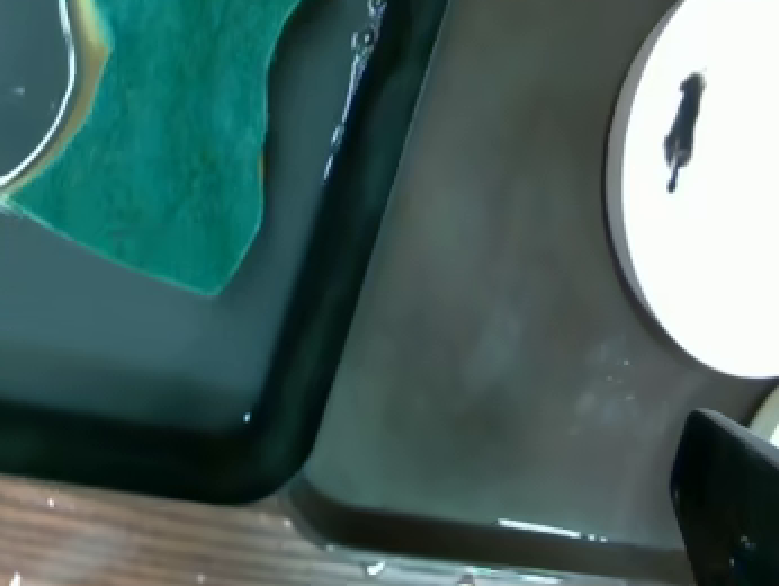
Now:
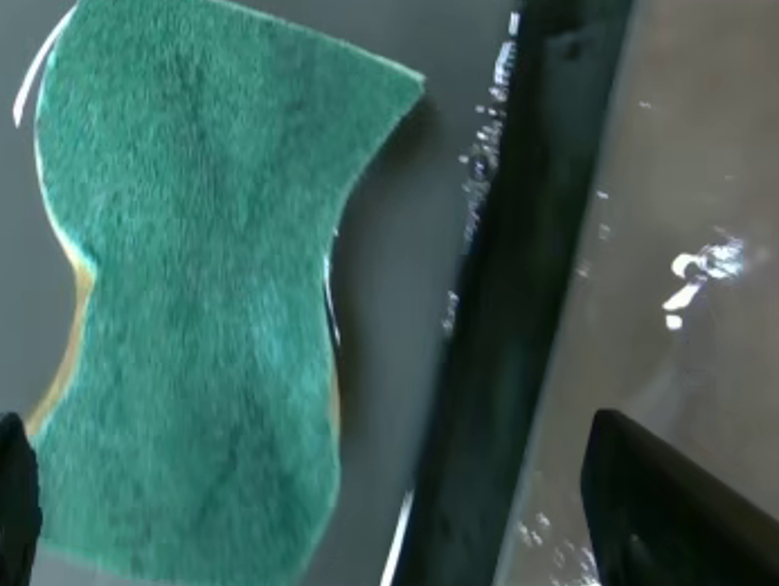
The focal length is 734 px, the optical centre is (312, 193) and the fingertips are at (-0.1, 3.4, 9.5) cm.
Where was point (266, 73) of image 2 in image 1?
out of view
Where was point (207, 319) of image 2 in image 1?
[188, 84]
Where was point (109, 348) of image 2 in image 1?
[119, 93]
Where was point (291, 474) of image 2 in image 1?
[230, 206]
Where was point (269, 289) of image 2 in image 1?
[229, 73]
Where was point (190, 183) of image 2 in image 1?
out of view
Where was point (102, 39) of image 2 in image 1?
out of view
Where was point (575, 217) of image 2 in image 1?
[425, 61]
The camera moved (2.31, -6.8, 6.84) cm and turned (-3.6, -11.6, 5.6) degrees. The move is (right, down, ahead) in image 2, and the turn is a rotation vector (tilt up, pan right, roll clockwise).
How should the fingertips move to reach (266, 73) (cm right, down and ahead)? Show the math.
Same point in image 1: out of view, so can't triangulate
Depth ≈ 13.9 cm
Right of the camera = (x - centre x) · depth / focal length = (266 - 312) · 13.9 / 734 = -0.9 cm
Down from the camera = (y - centre y) · depth / focal length = (73 - 193) · 13.9 / 734 = -2.3 cm
From the fingertips = (right, down, depth) - fingertips = (-0.9, -2.3, 13.9) - (-0.1, 3.4, 9.5) = (-0.8, -5.7, 4.4) cm
Between the fingers? no
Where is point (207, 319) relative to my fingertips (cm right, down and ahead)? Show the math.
Same point in image 1: (188, 84)
Lens distortion: small
Without the rotation = (188, 84) rotated by (3.6, 11.6, -5.6) degrees = (325, 44)
Parallax in y = 44 - 319 = -275 px
Pixels from centre = 44 - 193 = -149 px
Depth = (focal length · move down - pixels from centre · move ahead) / parallax = (734 · (-6.8) - (-149) · 6.84) / (-275) = (-4991.2 - (-1019.16)) / (-275) = -3972.04 / (-275) = 14.4 cm
Right of the camera = (x - centre x) · depth / focal length = (207 - 312) · 14.4 / 734 = -2.1 cm
Down from the camera = (y - centre y) · depth / focal length = (319 - 193) · 14.4 / 734 = 2.5 cm
From the fingertips = (right, down, depth) - fingertips = (-2.1, 2.5, 14.4) - (-0.1, 3.4, 9.5) = (-2.0, -0.9, 4.9) cm
Between the fingers? no
